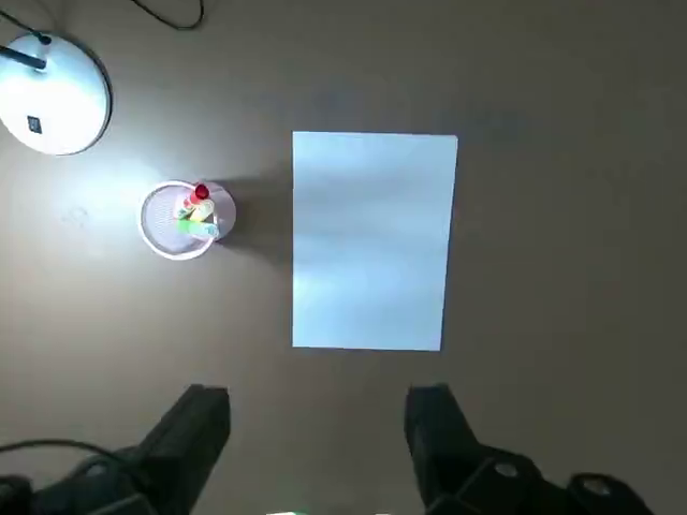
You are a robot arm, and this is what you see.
Operator: Width across the white paper sheet, please.
Robot: My estimate is 210 mm.
Operator: Give me the longest visible dimension of the white paper sheet.
Robot: 298 mm.
